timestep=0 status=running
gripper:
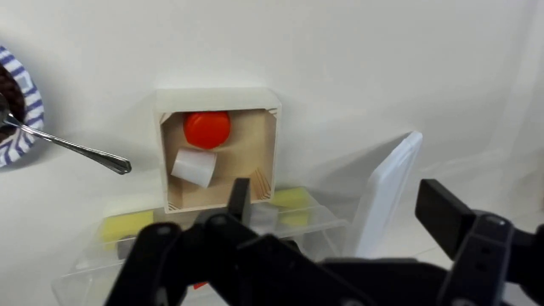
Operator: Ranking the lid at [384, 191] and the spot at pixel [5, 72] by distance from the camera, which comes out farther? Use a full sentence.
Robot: Of the lid at [384, 191] and the spot at pixel [5, 72], the more distant from the viewpoint is the lid at [384, 191].
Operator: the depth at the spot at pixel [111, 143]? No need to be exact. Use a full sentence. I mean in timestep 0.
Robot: The estimated depth of the spot at pixel [111, 143] from the camera is 37 cm.
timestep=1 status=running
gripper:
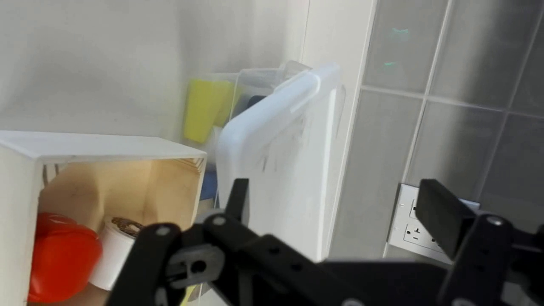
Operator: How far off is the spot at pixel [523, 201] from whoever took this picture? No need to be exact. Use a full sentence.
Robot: The distance from the camera to the spot at pixel [523, 201] is 45 cm.
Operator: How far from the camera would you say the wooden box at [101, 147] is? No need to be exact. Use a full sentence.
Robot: The camera is separated from the wooden box at [101, 147] by 20 cm.
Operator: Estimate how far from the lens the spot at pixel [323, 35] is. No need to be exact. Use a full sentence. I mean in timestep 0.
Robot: From the lens, the spot at pixel [323, 35] is about 37 cm away.
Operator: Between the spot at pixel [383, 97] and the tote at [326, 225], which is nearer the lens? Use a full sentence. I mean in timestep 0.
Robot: Weighing the tote at [326, 225] against the spot at pixel [383, 97] for camera distance, the nearer is the tote at [326, 225].
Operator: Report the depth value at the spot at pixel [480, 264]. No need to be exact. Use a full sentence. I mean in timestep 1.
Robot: The z-distance from the camera to the spot at pixel [480, 264] is 8 cm.
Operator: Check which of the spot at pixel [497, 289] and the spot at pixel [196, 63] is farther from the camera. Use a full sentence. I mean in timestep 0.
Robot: Depth comparison of the spot at pixel [497, 289] and the spot at pixel [196, 63]: the farther is the spot at pixel [196, 63].
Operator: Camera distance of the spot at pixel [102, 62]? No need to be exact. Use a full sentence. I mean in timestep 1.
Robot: Measured from the camera, the spot at pixel [102, 62] is 23 cm away.
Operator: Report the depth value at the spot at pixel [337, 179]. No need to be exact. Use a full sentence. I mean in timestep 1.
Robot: The spot at pixel [337, 179] has a depth from the camera of 56 cm.
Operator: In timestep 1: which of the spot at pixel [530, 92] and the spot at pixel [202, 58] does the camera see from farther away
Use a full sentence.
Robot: Given the spot at pixel [530, 92] and the spot at pixel [202, 58], the farther one from the lens is the spot at pixel [530, 92].
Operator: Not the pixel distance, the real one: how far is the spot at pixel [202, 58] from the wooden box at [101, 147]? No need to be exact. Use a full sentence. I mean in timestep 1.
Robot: From the spot at pixel [202, 58] to the wooden box at [101, 147] it is 16 cm.
